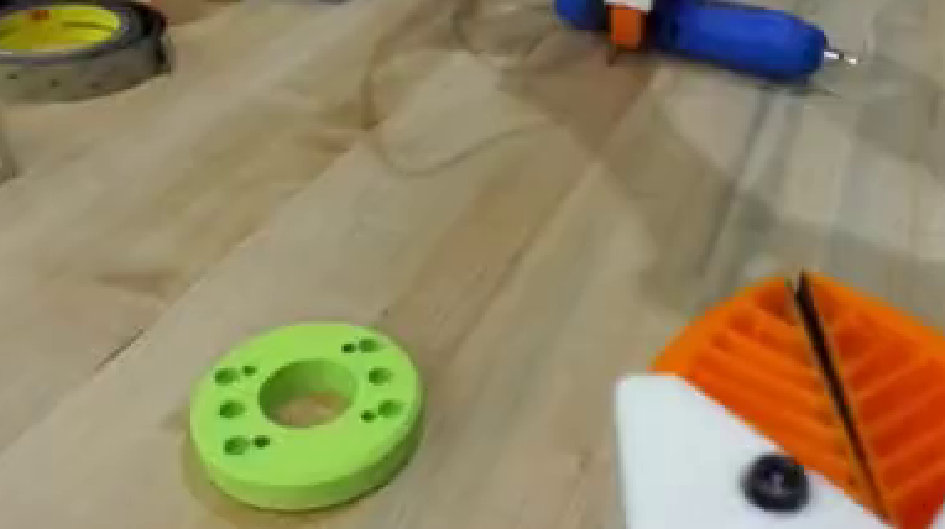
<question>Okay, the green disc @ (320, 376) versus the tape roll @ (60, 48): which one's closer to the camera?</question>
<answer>the green disc</answer>
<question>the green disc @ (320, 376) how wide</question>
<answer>approx. 86 millimeters</answer>
